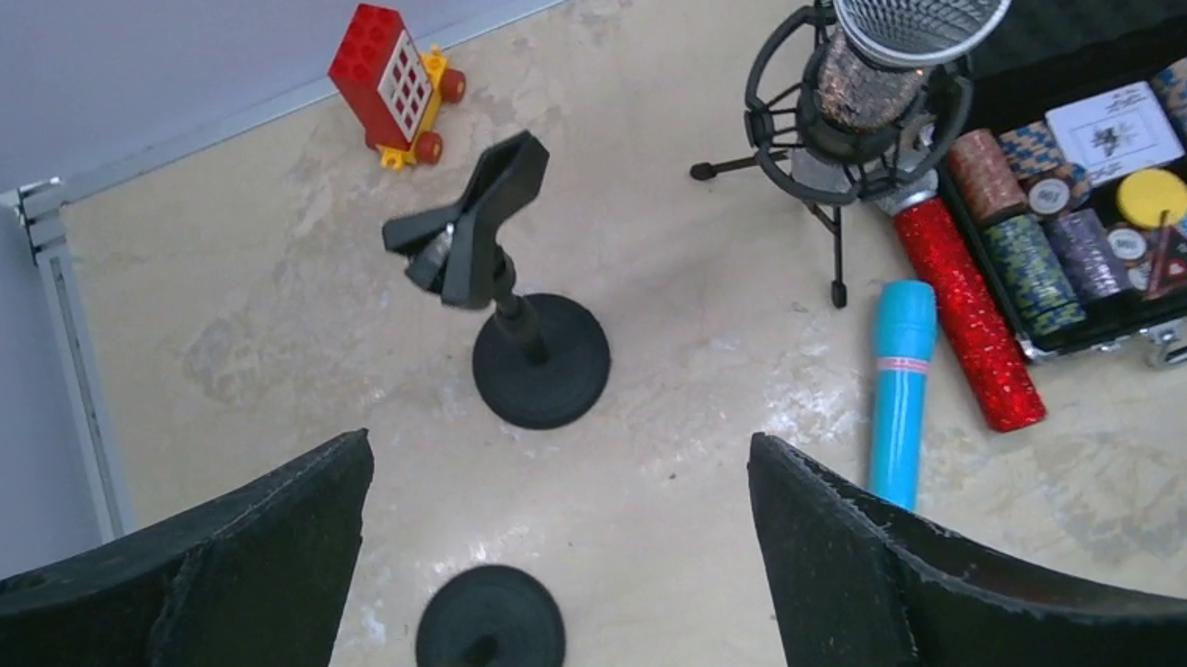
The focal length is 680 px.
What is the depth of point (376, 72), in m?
0.484
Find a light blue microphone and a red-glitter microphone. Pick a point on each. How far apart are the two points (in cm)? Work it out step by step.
Light blue microphone: pixel (905, 312), depth ≈ 49.8 cm
Red-glitter microphone: pixel (974, 328), depth ≈ 49.9 cm
Gap in the image plane ≈ 5.4 cm
Depth gap = 49.9 - 49.8 = 0.1 cm
Total distance = sqrt(gap in the image plane^2 + depth gap^2) = sqrt(5.4^2 + 0.1^2) = 5.4 cm
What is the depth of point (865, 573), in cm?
8.6
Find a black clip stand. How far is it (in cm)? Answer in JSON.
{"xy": [542, 359], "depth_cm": 52.1}
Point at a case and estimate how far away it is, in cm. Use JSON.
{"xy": [1114, 13], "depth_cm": 52.5}
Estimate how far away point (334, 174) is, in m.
0.596
